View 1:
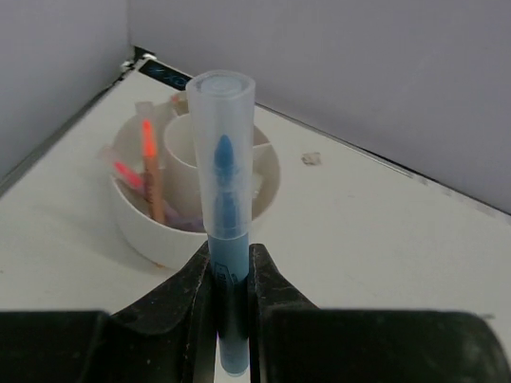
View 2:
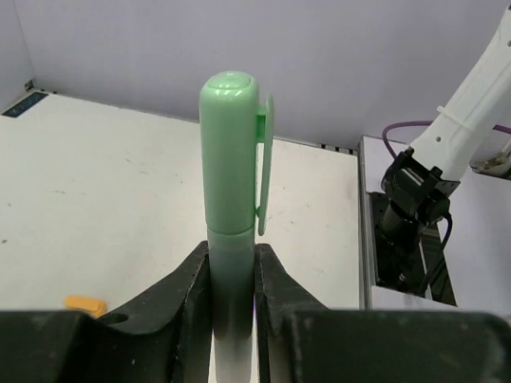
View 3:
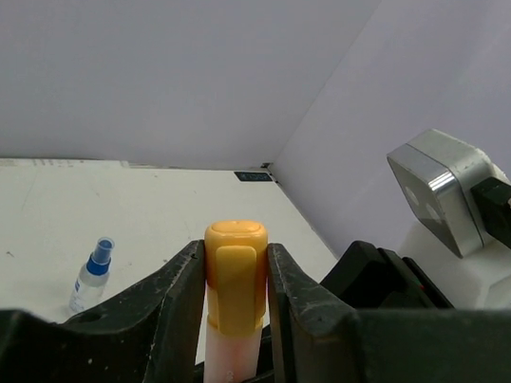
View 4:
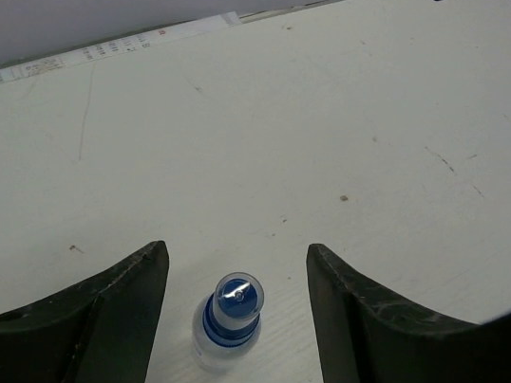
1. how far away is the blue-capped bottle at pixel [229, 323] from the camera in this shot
13.2 centimeters
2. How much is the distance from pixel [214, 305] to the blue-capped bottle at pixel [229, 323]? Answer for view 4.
0.8 centimeters
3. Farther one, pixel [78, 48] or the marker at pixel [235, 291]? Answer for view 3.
Pixel [78, 48]
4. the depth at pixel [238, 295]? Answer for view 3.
13.8 centimeters
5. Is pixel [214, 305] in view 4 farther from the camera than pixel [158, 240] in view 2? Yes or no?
No
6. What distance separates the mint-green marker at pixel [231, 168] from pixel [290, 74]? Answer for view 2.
69.1 centimeters
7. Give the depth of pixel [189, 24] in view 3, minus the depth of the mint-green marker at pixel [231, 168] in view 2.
50.6 centimeters
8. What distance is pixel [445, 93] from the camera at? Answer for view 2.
71.9 centimeters
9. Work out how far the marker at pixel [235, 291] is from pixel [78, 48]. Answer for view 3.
52.8 centimeters
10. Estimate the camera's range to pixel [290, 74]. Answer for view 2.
74.6 centimeters
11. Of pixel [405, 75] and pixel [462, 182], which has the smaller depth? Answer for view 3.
Pixel [462, 182]
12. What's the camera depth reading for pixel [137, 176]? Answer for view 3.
69.1 centimeters
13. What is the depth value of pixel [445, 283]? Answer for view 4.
28.1 centimeters
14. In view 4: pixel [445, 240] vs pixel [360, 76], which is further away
Pixel [360, 76]
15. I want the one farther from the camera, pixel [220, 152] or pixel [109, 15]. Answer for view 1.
Pixel [109, 15]
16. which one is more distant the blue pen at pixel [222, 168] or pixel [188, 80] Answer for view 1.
Pixel [188, 80]
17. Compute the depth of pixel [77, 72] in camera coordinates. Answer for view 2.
82.0 centimeters
